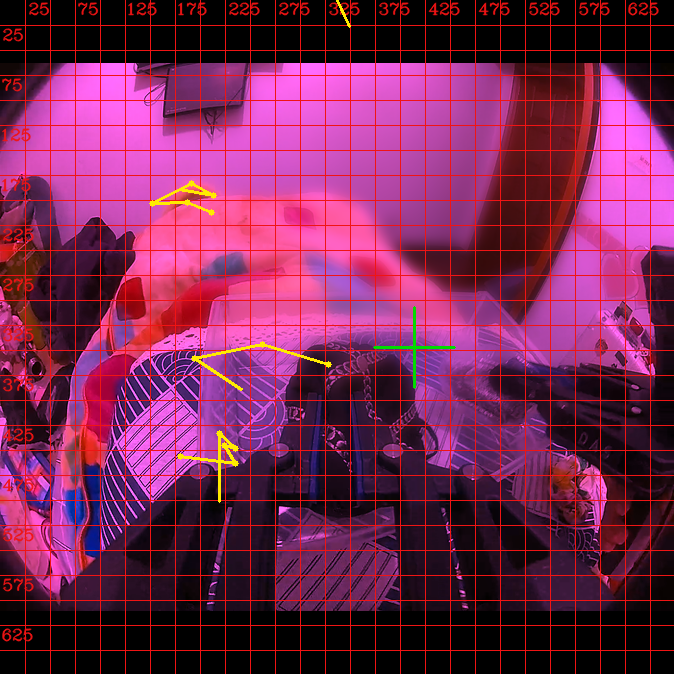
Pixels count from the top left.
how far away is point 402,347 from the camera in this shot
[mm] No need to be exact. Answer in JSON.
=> {"estimate_mm": 259}
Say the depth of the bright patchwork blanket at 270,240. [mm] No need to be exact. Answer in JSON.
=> {"estimate_mm": 502}
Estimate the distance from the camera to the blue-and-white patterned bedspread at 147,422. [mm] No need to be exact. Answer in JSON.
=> {"estimate_mm": 155}
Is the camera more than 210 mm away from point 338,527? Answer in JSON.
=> {"estimate": false}
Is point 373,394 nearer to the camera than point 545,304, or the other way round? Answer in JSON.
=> {"estimate": "point 373,394"}
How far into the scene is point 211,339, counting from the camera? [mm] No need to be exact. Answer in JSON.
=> {"estimate_mm": 136}
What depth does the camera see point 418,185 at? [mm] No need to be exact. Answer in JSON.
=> {"estimate_mm": 1511}
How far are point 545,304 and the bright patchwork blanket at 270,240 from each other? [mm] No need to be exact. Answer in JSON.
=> {"estimate_mm": 1248}
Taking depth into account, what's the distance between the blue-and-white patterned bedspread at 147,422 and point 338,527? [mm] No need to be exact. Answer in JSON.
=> {"estimate_mm": 160}
